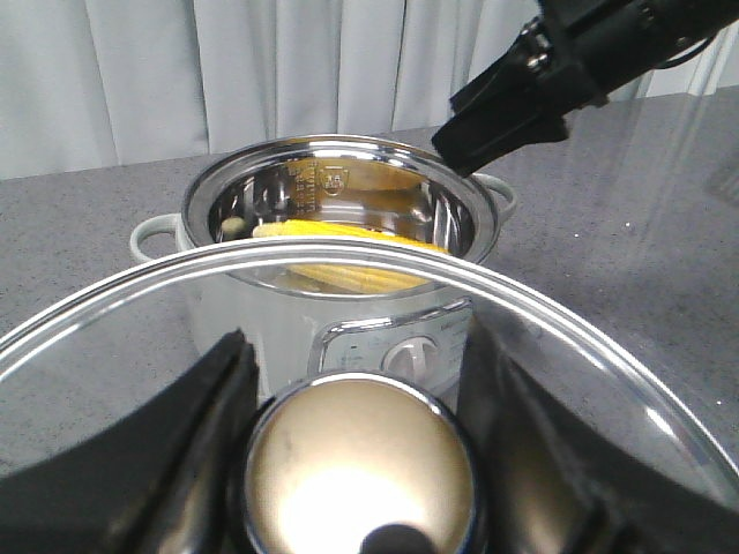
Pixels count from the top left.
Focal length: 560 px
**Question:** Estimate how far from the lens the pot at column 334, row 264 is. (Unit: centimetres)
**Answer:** 20.0 centimetres

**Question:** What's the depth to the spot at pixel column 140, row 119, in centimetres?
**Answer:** 70.6 centimetres

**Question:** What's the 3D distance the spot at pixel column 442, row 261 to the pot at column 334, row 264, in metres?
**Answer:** 0.038 metres

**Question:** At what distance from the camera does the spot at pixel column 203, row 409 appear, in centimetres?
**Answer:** 8.8 centimetres

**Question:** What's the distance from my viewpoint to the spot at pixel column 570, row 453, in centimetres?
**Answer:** 7.8 centimetres

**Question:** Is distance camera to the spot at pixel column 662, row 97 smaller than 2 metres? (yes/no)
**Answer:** yes

